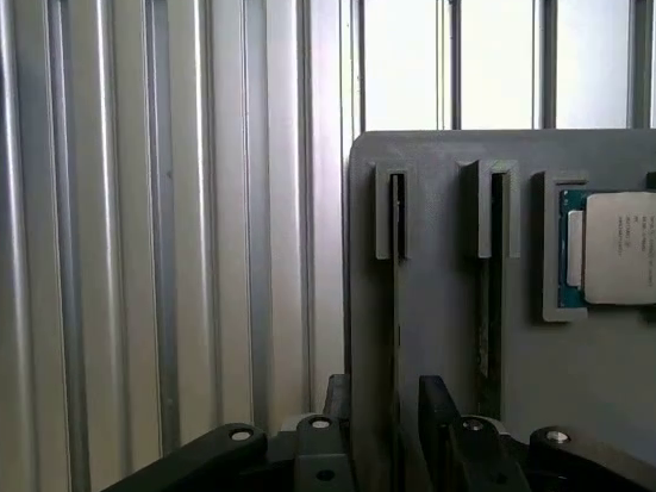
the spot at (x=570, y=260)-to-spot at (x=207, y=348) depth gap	27 millimeters
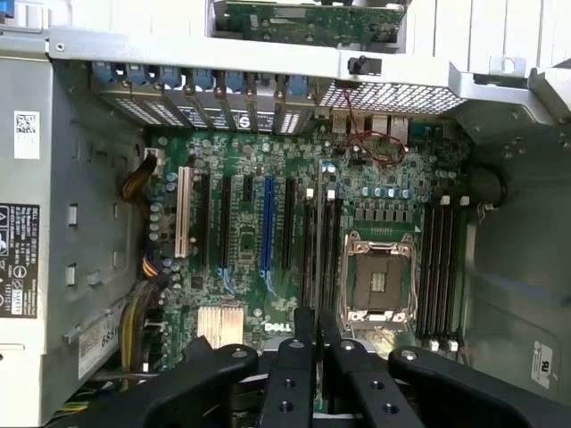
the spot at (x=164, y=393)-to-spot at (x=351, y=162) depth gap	270 millimeters
